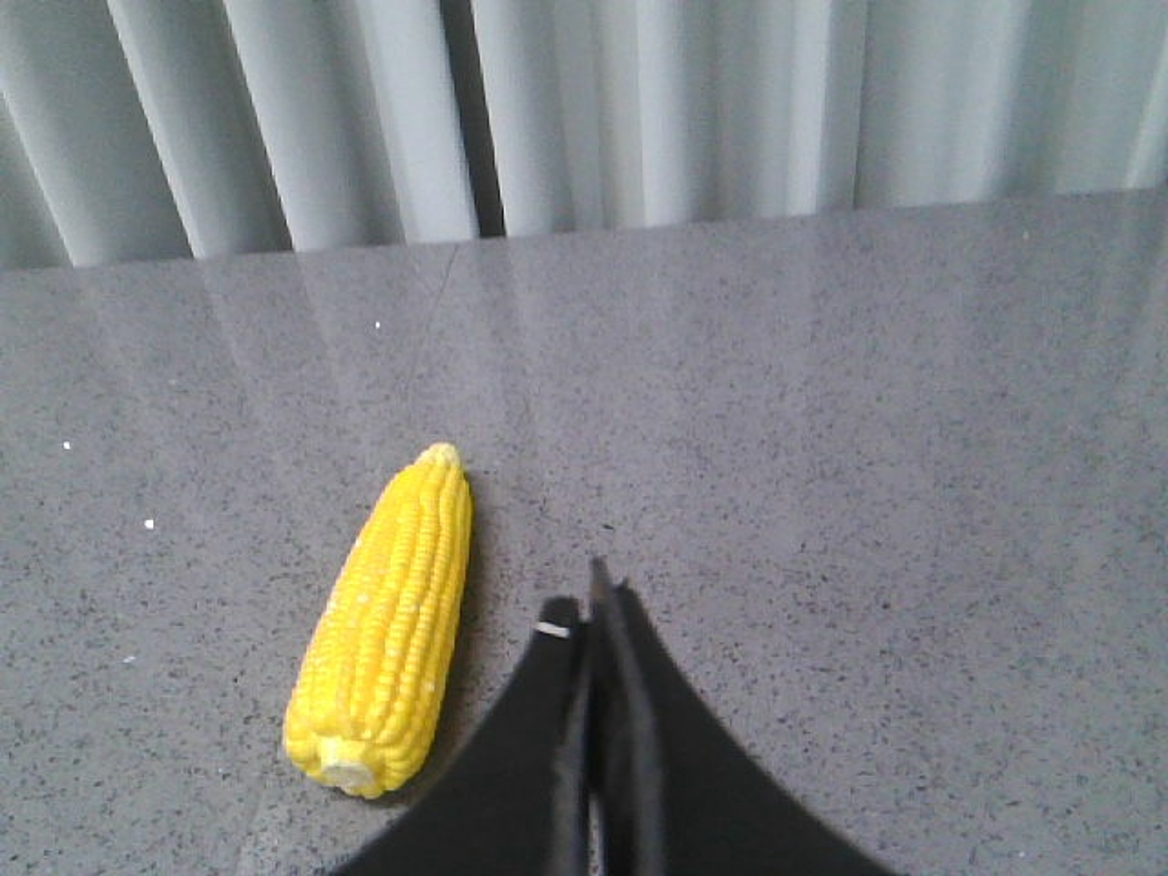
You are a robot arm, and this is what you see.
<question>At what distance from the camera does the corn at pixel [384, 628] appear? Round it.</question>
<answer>32 centimetres or so.</answer>
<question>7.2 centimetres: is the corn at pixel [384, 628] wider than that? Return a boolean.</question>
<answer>False</answer>
